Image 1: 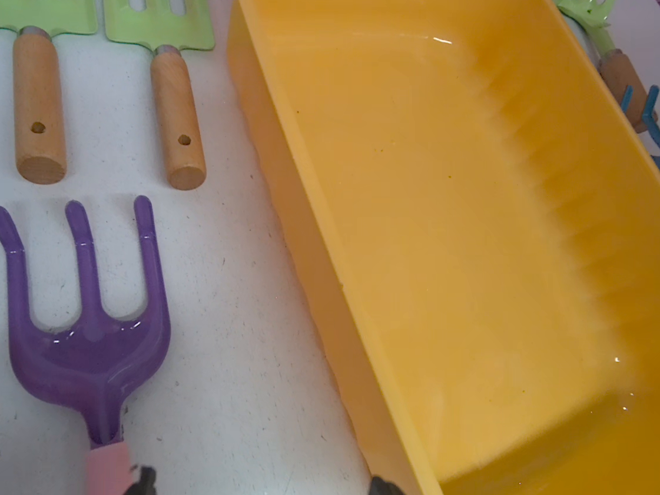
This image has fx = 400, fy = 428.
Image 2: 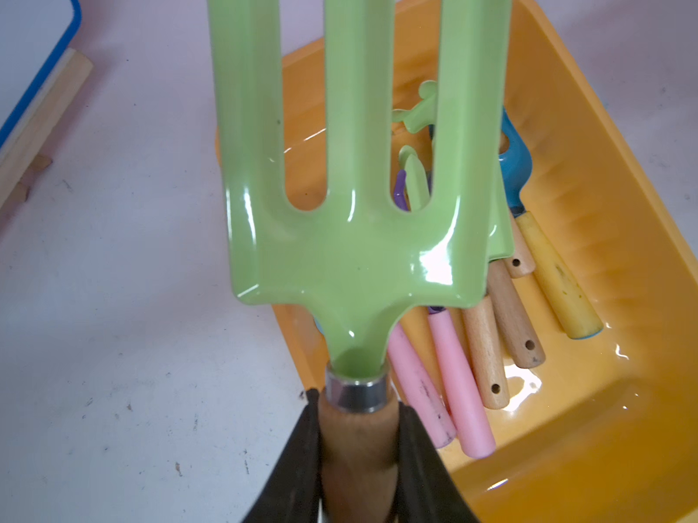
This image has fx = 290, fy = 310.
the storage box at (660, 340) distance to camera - 21 cm.
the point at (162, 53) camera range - 29 cm.
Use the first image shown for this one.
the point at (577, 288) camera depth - 32 cm.
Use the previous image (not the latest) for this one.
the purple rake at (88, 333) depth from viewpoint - 16 cm.
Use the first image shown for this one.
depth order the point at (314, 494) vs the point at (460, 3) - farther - The point at (460, 3).
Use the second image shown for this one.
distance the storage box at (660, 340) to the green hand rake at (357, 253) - 26 cm.
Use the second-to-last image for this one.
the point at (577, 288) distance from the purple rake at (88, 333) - 32 cm.
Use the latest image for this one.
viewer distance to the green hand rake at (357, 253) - 8 cm.
